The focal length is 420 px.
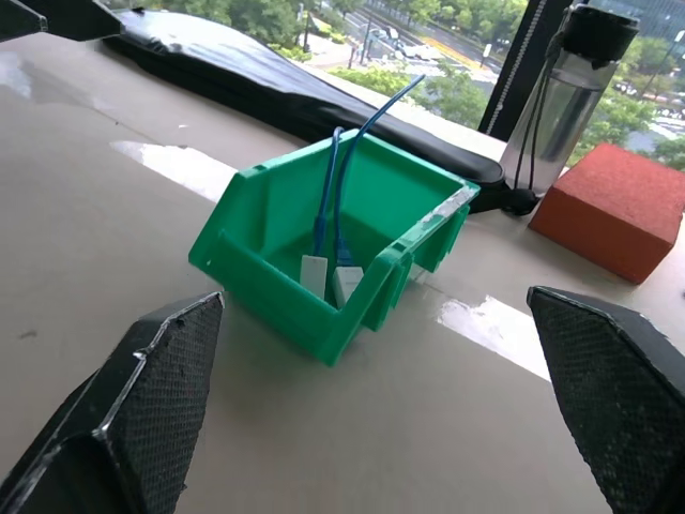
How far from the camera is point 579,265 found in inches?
16.34

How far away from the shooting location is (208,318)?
0.09 metres

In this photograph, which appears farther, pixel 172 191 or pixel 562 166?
pixel 562 166

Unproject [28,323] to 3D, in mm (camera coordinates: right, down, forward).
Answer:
(-178, 39, 244)

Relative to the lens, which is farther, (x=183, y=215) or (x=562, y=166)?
(x=562, y=166)

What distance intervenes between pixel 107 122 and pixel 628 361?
49.4 cm

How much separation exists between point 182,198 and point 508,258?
29.8 cm

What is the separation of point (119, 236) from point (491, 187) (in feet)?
1.21

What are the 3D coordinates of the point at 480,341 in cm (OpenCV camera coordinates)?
(10.2, 6.0, 29.9)

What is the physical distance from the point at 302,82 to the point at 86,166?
30.3cm

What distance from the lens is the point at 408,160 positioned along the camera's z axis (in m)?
0.34

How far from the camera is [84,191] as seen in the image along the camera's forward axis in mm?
350

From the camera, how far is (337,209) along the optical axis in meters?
0.32

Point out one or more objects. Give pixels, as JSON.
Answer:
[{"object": "blue cable", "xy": [338, 203]}, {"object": "white coupler", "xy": [347, 285]}]

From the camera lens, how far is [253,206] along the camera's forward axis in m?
0.28

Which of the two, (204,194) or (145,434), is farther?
(204,194)

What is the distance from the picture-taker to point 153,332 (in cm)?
7.4

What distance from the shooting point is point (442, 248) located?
32.4 cm
